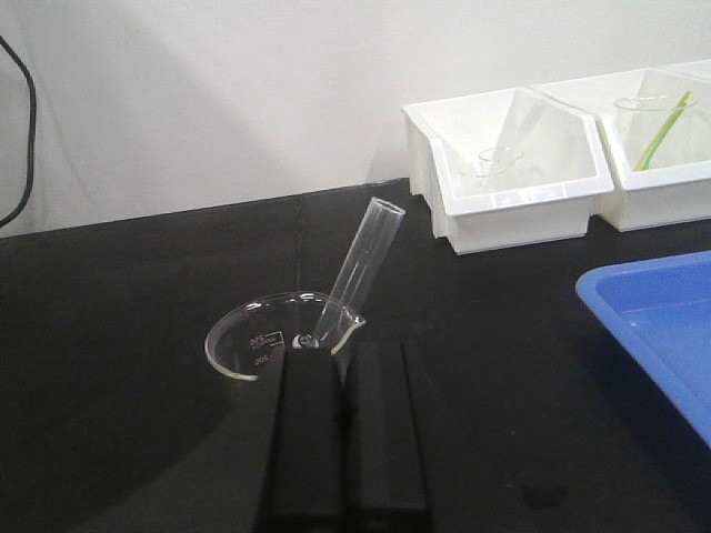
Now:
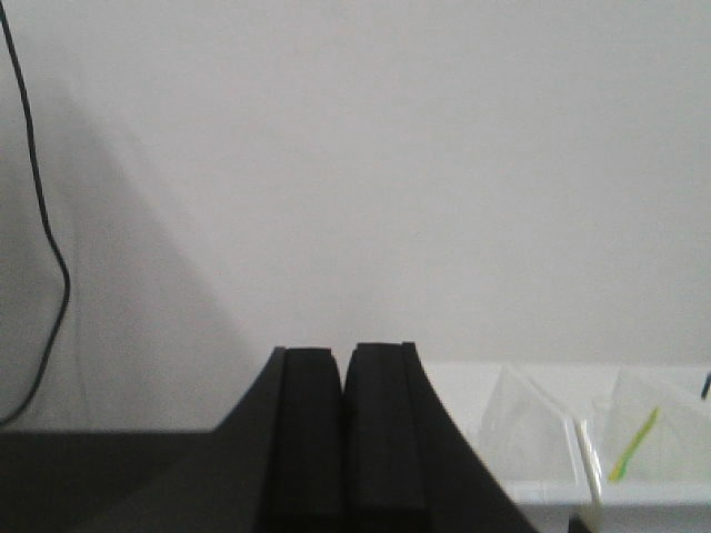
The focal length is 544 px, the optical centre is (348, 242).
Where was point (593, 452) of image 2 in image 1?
[617, 146]
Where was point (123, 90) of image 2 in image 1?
out of view
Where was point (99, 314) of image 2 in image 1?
[74, 105]
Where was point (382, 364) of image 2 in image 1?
on the gripper
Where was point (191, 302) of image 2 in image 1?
[167, 75]
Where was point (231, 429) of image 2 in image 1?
on the gripper
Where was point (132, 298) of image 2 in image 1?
[103, 81]
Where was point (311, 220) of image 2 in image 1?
out of view
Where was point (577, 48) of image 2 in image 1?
out of view
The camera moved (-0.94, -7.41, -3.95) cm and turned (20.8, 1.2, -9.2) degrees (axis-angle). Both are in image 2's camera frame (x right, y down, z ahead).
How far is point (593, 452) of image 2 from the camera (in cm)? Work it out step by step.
Match in image 1: (617, 146)
Lens distortion: small
Corrected for the turn = (617, 146) rotated by (-20.8, -1.2, 9.2) degrees = (603, 389)
Shift in y = 389 - 452 = -63 px
Pixels from centre = 389 - 242 = 147 px
Depth = (focal length * move down - pixels from centre * move ahead) / shift = (544 * (-7.41) - 147 * (-3.95)) / (-63) = (-4031.04 - (-580.65)) / (-63) = -3450.39 / (-63) = 54.8 cm
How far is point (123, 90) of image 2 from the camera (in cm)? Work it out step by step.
Match in image 1: out of view, so can't triangulate
Depth by eye ~ 75.0 cm
